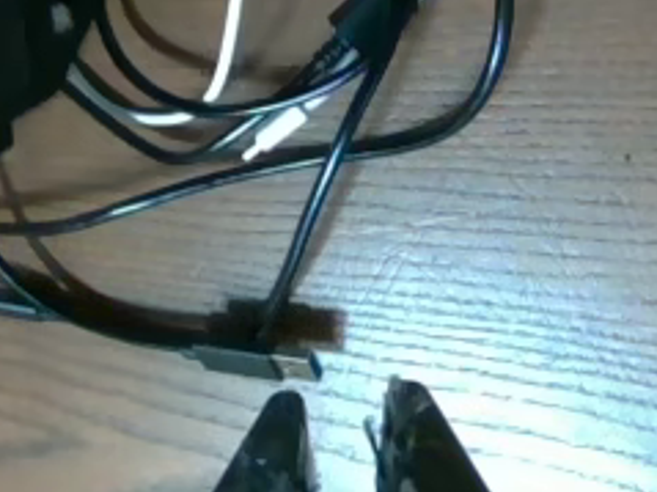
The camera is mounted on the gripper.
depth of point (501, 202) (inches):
9.7
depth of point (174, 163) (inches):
11.1
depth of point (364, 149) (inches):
10.1
